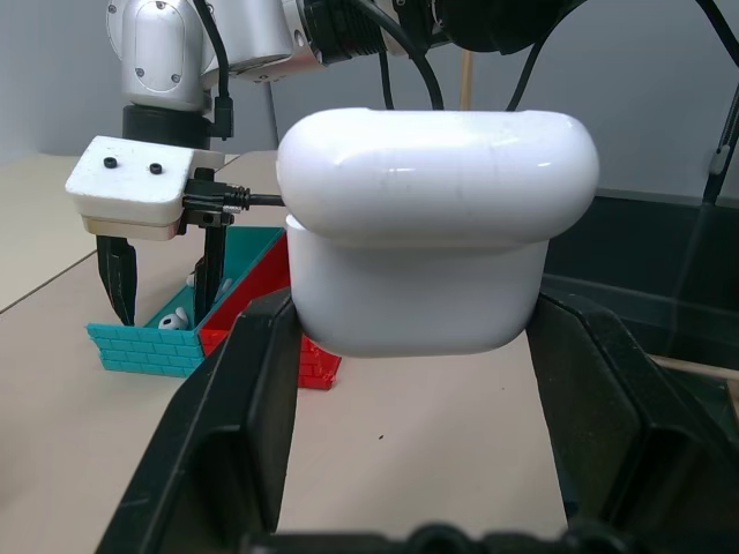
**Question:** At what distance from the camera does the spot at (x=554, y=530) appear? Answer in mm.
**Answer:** 166

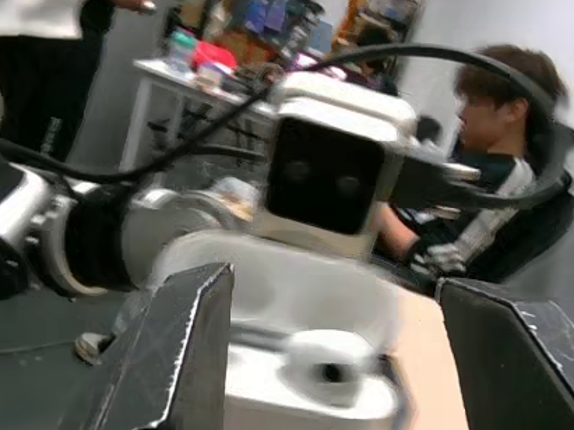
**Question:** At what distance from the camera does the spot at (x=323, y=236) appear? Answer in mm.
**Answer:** 186

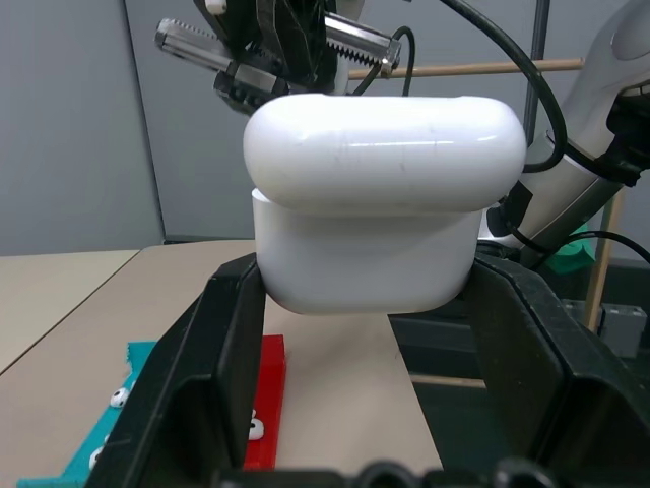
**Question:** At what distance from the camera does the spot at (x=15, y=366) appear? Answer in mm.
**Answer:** 375

